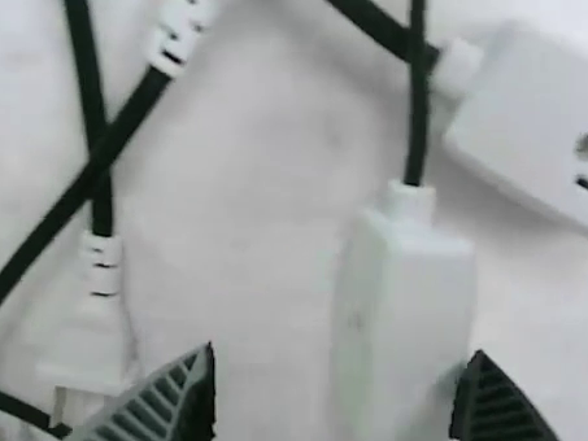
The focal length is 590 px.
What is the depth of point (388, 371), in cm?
11.9
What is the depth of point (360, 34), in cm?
10.9
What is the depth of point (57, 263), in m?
0.13
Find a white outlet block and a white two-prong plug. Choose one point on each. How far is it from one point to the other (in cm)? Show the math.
White outlet block: pixel (403, 327), depth ≈ 11.6 cm
White two-prong plug: pixel (88, 353), depth ≈ 13.8 cm
Difference across the image ≈ 6.8 cm
Depth difference = 13.8 − 11.6 = 2.2 cm
Straight-line distance = √(difference across the image² + depth difference²) = √(6.8² + 2.2²) = 7.1 cm
